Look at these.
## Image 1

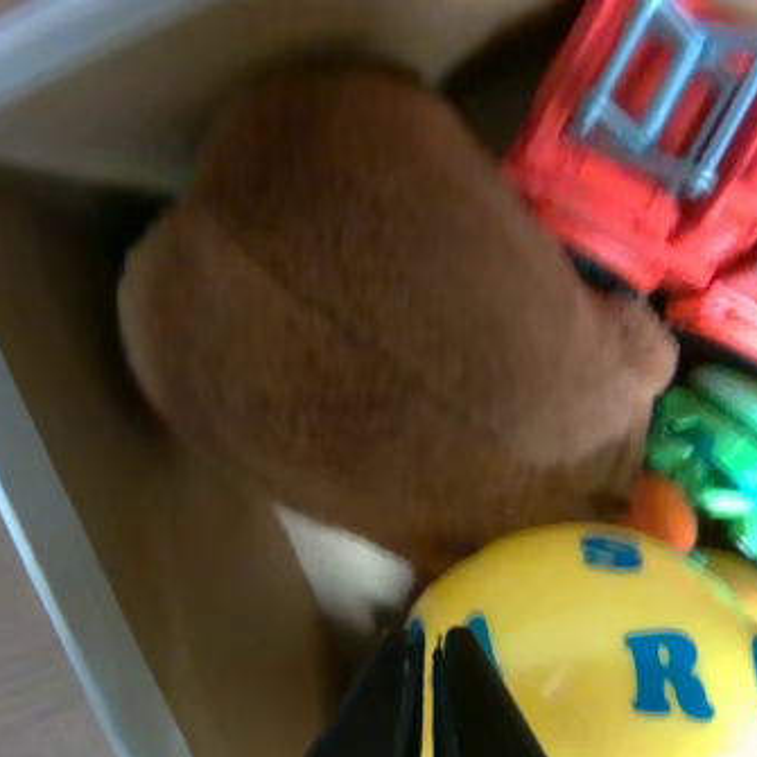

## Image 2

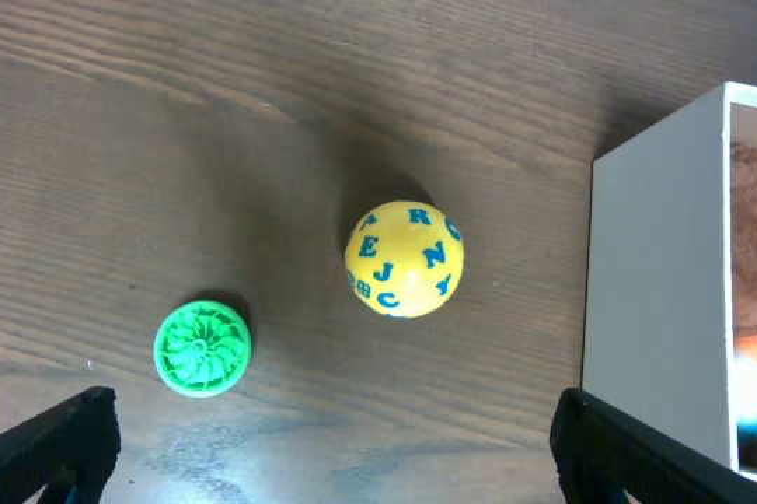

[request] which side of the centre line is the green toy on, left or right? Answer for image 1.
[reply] right
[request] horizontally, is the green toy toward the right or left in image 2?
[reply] left
